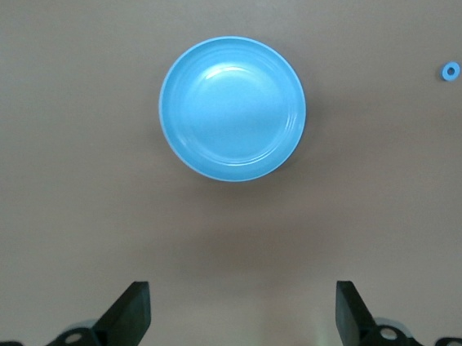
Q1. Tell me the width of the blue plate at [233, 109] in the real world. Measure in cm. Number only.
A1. 19.5

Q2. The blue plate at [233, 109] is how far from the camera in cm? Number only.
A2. 44.2

